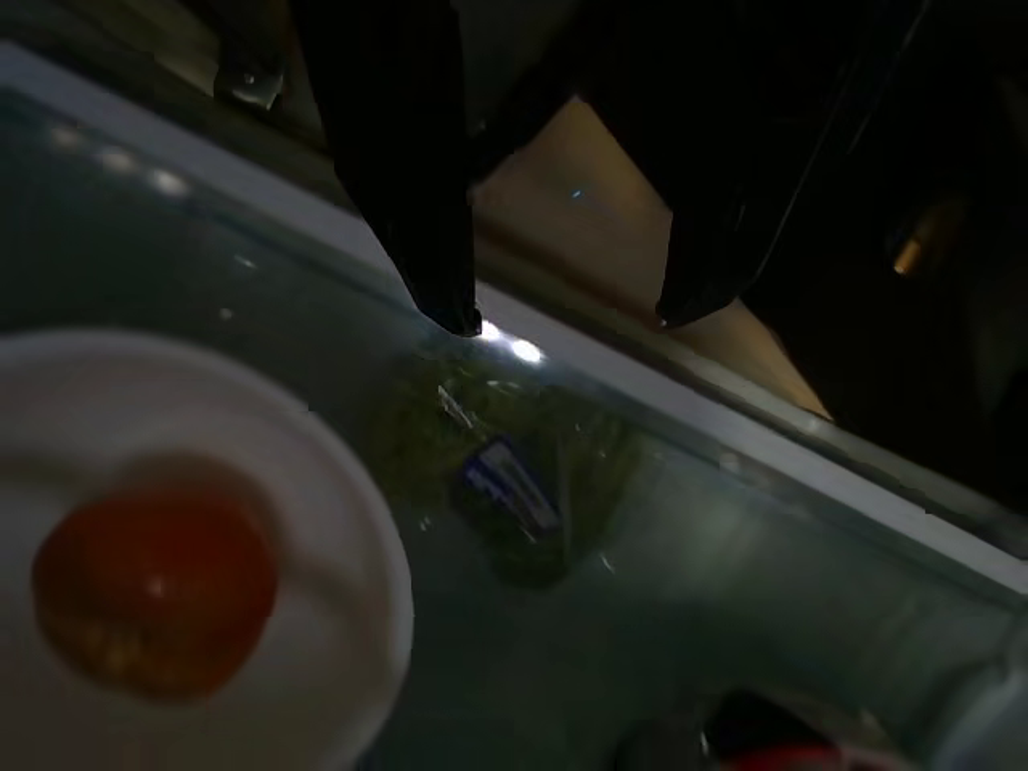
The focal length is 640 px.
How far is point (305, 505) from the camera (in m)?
0.218
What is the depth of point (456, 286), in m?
0.092
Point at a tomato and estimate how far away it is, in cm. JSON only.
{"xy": [158, 553], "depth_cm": 19.6}
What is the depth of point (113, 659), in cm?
19.5
